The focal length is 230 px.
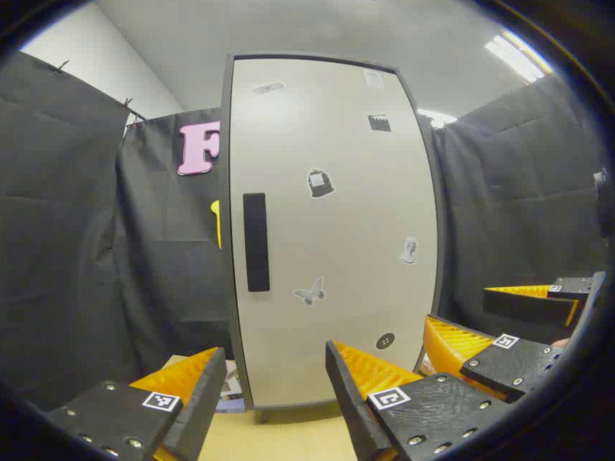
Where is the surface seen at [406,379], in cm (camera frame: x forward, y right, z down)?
(8.5, 5.5, 8.4)

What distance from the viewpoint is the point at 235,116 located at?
0.34 meters

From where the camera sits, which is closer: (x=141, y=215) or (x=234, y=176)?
(x=234, y=176)

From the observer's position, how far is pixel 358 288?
0.38 metres

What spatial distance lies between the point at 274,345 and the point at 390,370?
314 mm

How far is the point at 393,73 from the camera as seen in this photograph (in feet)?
1.34

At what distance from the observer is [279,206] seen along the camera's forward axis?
35.5 cm

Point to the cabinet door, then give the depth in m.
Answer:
(334, 239), 0.374 m

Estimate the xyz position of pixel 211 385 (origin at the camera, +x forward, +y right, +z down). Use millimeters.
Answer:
(91, -48, 100)

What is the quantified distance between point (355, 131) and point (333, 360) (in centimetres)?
40.5

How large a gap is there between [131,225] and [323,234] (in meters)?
1.02

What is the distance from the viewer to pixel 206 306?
0.93 m

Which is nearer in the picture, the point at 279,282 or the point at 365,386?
the point at 365,386

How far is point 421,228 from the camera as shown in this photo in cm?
41.2

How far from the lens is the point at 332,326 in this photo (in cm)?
37.7

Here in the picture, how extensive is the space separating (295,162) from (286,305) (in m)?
0.27

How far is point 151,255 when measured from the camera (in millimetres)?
877

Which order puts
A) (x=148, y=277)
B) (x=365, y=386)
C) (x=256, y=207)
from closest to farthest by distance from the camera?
(x=365, y=386)
(x=256, y=207)
(x=148, y=277)

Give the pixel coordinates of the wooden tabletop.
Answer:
(277, 446)
